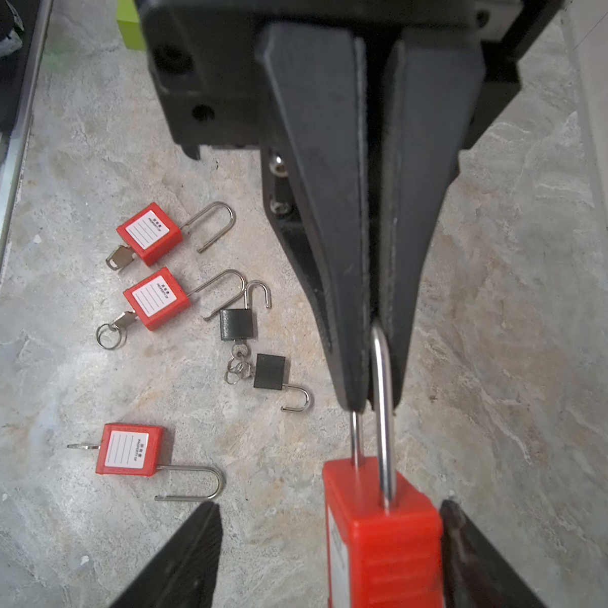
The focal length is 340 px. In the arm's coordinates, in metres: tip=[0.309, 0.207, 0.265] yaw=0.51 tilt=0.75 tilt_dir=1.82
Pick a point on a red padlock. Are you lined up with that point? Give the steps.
Red padlock: at (381, 537)
Spot straight below the gripper: (315, 522)
Offset right in the image ≈ 0.007 m
Offset up in the image ≈ 0.003 m
Image right, in the arm's axes = (cos(yaw), sin(yaw)) = (cos(0.51), sin(0.51)) = (0.873, 0.488)
Image up, in the arm's axes = (-sin(yaw), cos(yaw)) = (-0.488, 0.873)
Move = offset right × image right + offset up × image up = 0.007 × (0.873, 0.488) + 0.003 × (-0.488, 0.873) = (0.005, 0.006) m
Target = tip + move = (0.309, 0.207) + (0.005, 0.006) = (0.314, 0.213) m
Distance to move = √(0.005² + 0.006²) = 0.008 m
Lined up (within 0.02 m)? 0.008 < 0.02, so yes
